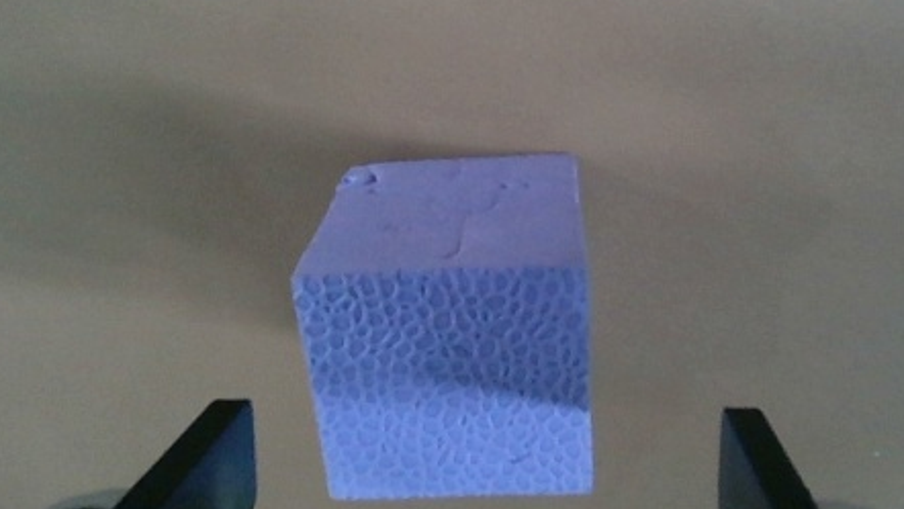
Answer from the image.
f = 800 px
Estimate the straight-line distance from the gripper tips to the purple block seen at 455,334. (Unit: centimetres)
about 3.1 cm
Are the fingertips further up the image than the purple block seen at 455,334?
no
